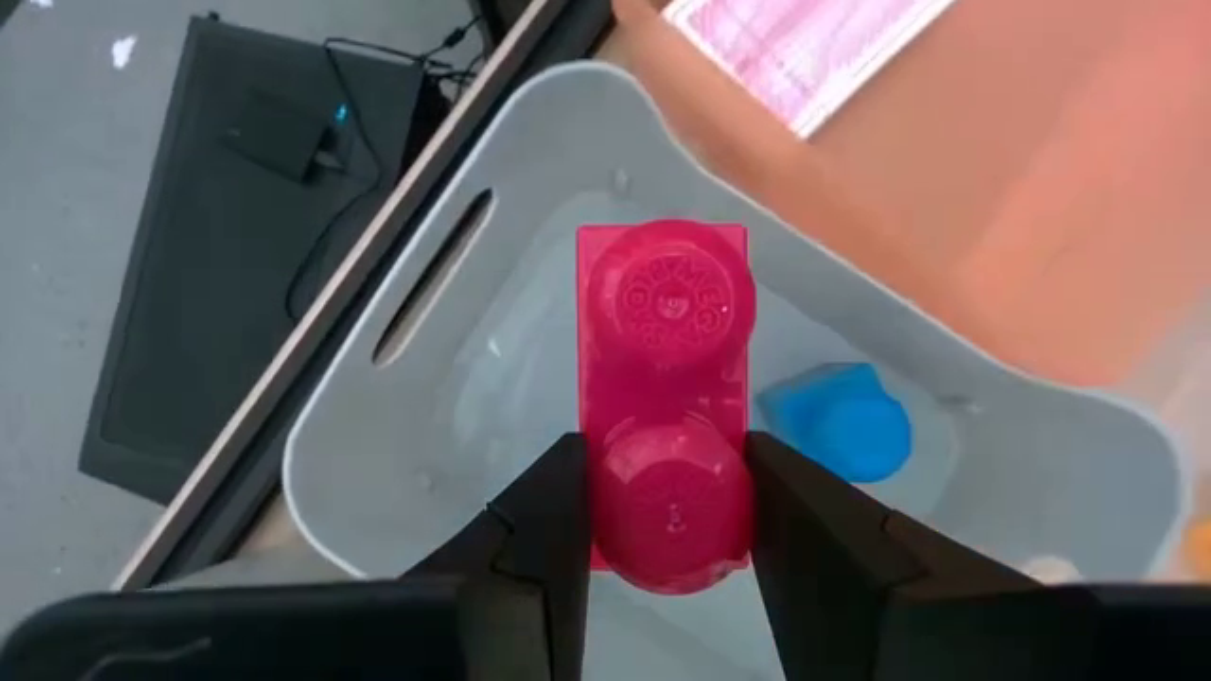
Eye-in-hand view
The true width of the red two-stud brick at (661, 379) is 2.8 centimetres.
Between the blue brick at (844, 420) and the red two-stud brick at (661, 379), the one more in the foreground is the red two-stud brick.
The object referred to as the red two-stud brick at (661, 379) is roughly 5.7 centimetres long.
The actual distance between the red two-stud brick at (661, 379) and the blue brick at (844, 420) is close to 9.0 centimetres.
